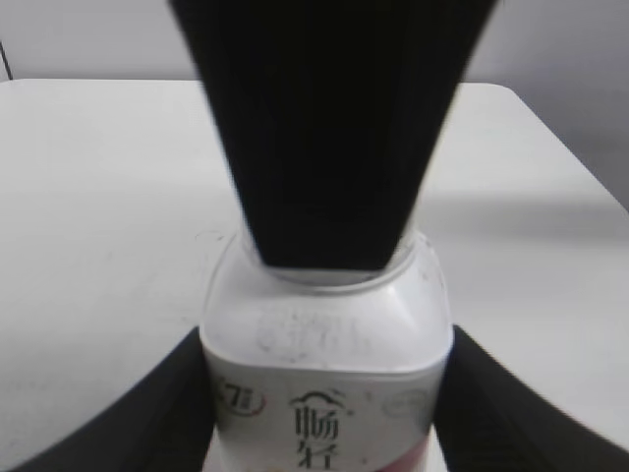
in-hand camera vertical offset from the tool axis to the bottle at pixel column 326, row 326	2 centimetres up
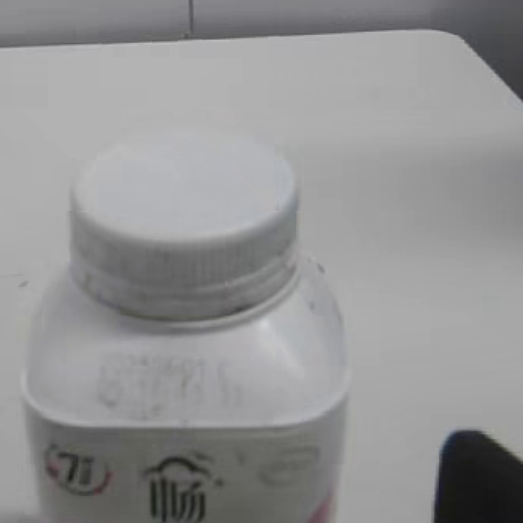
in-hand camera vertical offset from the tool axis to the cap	4 centimetres up
